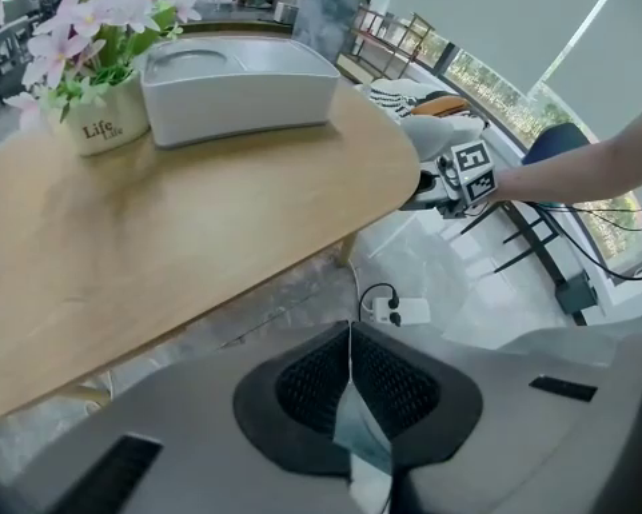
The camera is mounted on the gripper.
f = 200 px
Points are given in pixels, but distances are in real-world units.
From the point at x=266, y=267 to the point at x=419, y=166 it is thirty-two centimetres.
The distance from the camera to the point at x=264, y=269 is nineteen centimetres.
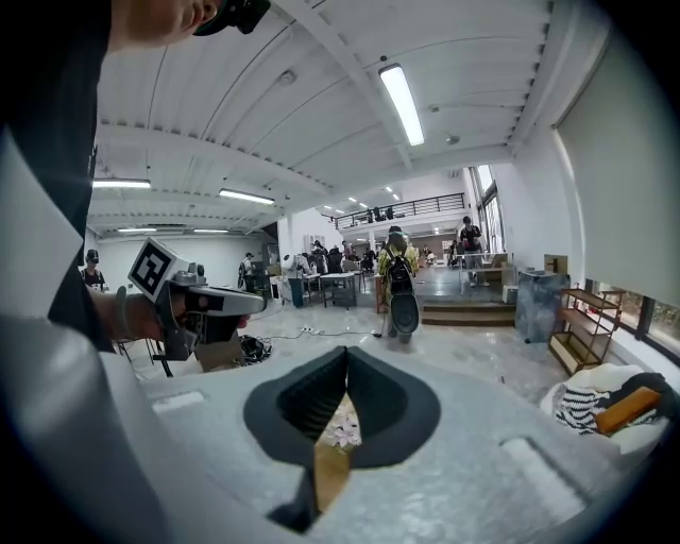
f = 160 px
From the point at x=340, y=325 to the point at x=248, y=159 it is three hundred six centimetres.
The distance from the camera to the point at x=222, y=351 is one hundred twenty-four centimetres.
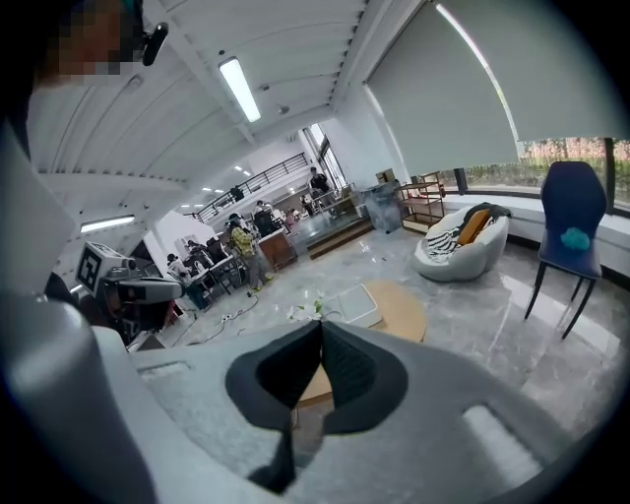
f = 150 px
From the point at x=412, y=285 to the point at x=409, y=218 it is one hundred forty-five centimetres.
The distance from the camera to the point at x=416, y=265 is one hundred twenty-six centimetres.
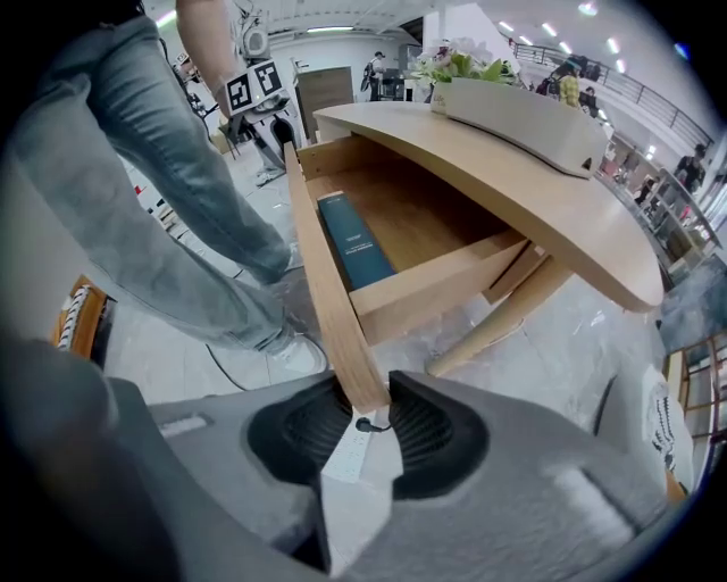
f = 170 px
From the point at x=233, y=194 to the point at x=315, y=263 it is forty-five centimetres.
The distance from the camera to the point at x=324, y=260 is eleven centimetres.
